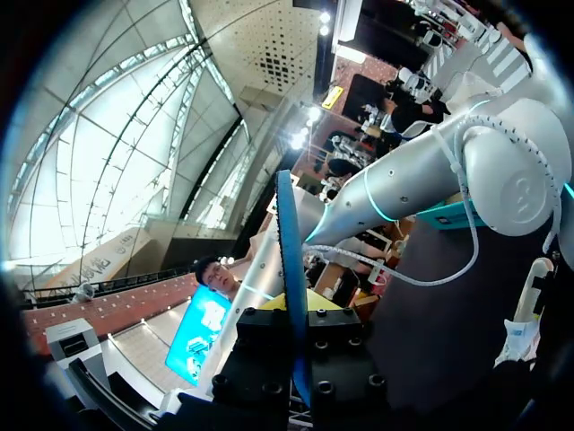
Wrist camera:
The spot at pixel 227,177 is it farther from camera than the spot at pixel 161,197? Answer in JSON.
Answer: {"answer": true}
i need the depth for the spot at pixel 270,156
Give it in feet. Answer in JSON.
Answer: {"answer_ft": 21.8}
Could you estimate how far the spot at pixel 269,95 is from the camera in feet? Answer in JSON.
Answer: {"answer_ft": 17.0}
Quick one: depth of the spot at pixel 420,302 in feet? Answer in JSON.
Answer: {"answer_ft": 1.8}
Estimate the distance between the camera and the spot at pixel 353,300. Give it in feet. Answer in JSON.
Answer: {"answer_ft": 6.2}
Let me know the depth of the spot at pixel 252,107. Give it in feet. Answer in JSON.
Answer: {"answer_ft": 17.4}
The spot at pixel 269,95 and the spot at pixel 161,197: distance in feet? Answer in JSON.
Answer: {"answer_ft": 14.9}
